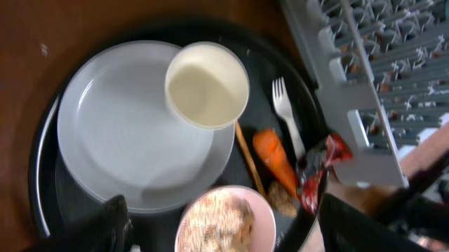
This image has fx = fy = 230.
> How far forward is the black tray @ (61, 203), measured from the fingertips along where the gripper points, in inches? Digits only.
4.1
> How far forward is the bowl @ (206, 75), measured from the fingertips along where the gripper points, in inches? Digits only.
6.7
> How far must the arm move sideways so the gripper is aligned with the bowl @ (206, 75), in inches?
0.8 to the left
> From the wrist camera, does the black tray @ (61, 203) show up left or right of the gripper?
left
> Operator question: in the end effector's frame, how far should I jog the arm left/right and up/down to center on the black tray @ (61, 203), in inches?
6.7 to the left; 4.1 down
